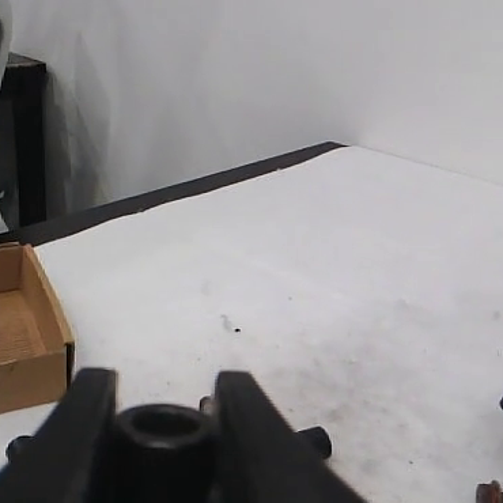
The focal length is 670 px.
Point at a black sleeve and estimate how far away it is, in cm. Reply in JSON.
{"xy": [162, 475], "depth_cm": 10.1}
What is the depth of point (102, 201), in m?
1.545
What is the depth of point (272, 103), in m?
1.054
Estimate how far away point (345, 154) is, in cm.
91.7
